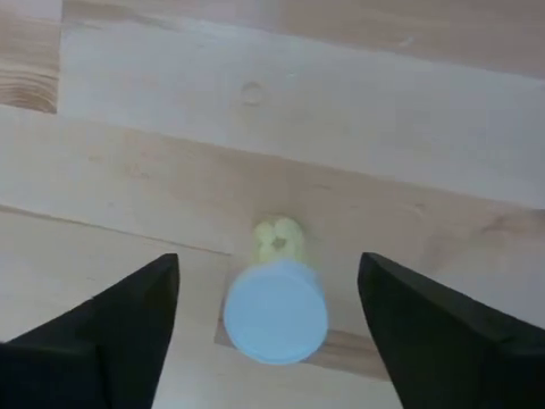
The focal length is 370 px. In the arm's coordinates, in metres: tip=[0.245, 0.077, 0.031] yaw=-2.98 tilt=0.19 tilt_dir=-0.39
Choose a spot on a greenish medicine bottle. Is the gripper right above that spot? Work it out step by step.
Greenish medicine bottle: pixel (276, 312)
Spot straight below the gripper: (271, 269)
Error right in the picture ≈ 0.003 m
Error up in the picture ≈ -0.005 m
Picture right, in the arm's axes = (cos(yaw), sin(yaw)) = (cos(-2.98), sin(-2.98)) = (-0.987, -0.161)
Picture up, in the arm's axes = (-sin(yaw), cos(yaw)) = (0.161, -0.987)
Move = error right × picture right + error up × picture up = 0.003 × (-0.987, -0.161) + (-0.005) × (0.161, -0.987) = (-0.004, 0.004) m
New position = tip + move = (0.245, 0.077) + (-0.004, 0.004) = (0.241, 0.081) m
Distance to move = √((-0.004)² + 0.004²) = 0.006 m
Lined up (within 0.02 m)? 0.006 < 0.02, so yes
